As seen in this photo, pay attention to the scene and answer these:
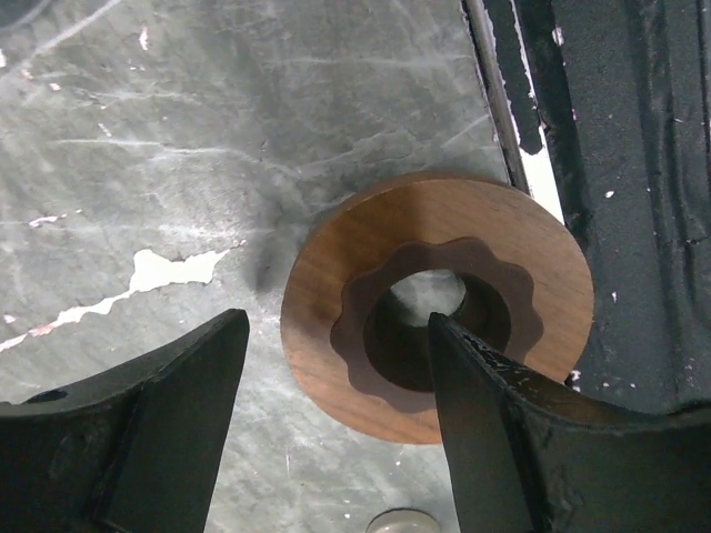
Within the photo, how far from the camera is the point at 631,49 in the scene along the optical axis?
12.7cm

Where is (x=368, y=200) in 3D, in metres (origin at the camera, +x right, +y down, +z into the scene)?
(0.004, -0.019, 0.121)

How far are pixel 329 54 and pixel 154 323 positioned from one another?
118 mm

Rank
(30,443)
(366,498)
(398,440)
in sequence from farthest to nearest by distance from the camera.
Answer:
(366,498)
(398,440)
(30,443)

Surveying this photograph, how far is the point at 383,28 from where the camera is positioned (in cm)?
12.6

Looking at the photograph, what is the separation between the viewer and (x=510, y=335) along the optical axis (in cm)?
14.0

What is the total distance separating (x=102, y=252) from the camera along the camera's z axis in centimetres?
15.6

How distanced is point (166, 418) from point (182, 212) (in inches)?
3.12

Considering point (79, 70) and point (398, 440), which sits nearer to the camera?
point (79, 70)

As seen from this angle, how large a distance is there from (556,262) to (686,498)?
0.093 metres

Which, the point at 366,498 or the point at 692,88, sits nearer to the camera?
the point at 692,88

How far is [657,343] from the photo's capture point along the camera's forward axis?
0.171m

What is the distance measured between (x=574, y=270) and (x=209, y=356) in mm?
109

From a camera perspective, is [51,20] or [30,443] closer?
[30,443]

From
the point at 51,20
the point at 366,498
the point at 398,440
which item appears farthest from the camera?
the point at 366,498

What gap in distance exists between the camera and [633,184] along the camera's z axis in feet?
0.473

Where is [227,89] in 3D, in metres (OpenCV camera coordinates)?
(-0.039, -0.056, 0.133)

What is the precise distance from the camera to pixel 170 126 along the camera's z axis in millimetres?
138

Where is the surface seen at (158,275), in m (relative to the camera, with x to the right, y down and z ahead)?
(-0.073, 0.002, 0.161)

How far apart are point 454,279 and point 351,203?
57 millimetres

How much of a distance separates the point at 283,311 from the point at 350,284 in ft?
0.075

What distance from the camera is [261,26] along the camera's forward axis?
126mm

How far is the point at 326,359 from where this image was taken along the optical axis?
144 mm
